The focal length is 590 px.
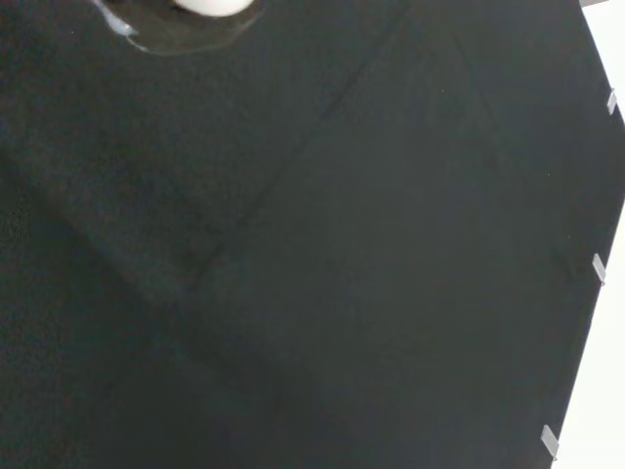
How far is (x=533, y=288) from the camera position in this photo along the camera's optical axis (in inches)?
26.31

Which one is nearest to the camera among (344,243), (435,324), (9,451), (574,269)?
(9,451)

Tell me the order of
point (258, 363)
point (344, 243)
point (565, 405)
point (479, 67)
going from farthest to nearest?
1. point (565, 405)
2. point (479, 67)
3. point (344, 243)
4. point (258, 363)

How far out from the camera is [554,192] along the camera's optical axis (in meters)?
0.725

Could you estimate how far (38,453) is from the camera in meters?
0.288

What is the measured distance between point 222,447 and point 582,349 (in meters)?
0.545

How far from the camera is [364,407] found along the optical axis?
456 millimetres

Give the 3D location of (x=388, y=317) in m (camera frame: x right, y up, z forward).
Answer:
(0.059, -0.066, 0.484)

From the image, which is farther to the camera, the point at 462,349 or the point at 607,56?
the point at 607,56

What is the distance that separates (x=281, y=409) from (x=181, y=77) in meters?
0.222

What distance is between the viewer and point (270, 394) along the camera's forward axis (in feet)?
1.286

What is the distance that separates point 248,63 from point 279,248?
126 mm

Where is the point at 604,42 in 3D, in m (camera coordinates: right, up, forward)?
(0.588, 0.393, 1.223)

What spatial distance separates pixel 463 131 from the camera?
23.19 inches

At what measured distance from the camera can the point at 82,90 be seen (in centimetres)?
31.7

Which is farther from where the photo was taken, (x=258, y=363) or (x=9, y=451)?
(x=258, y=363)

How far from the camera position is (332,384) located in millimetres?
433

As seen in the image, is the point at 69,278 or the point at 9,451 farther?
the point at 69,278

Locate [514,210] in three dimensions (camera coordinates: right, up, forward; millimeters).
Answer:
(216, 27, 651)

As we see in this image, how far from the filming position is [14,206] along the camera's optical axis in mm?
289

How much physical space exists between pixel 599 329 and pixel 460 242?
0.995ft

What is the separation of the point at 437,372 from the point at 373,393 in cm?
8.8

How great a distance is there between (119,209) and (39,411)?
0.357 feet
